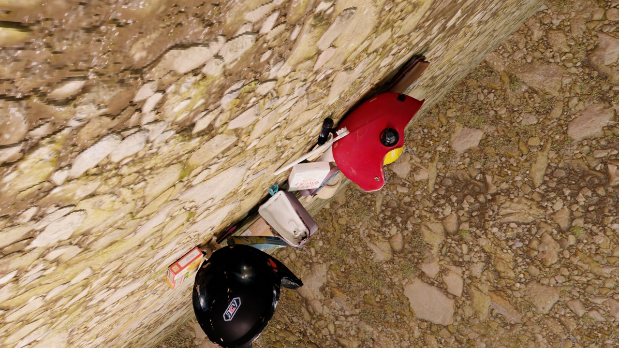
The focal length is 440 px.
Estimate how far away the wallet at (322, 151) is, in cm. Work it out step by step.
Edge pixels: (334, 135), (308, 161)
True size parallel to the image plane ≈ 8.7 cm
Apparent size = √((334 − 308)² + (161 − 135)²) = 37 px
Depth = focal length × true size ÷ apparent size = 440 × 8.7 ÷ 37 = 103.5 cm
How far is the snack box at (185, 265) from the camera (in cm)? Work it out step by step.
Edge pixels: (166, 282), (203, 253)
True size parallel to the image plane ≈ 11.0 cm
Apparent size = √((203 − 166)² + (282 − 253)²) = 47 px
Depth = focal length × true size ÷ apparent size = 440 × 11.0 ÷ 47 = 103.0 cm
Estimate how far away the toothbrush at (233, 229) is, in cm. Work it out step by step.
Edge pixels: (204, 249), (258, 208)
True size parallel to the image plane ≈ 17.0 cm
Apparent size = √((258 − 204)² + (249 − 208)²) = 68 px
Depth = focal length × true size ÷ apparent size = 440 × 17.0 ÷ 68 = 110.0 cm
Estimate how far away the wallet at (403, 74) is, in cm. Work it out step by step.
Edge pixels: (424, 56), (389, 92)
True size parallel to the image plane ≈ 11.8 cm
Apparent size = √((424 − 389)² + (92 − 56)²) = 50 px
Depth = focal length × true size ÷ apparent size = 440 × 11.8 ÷ 50 = 103.8 cm
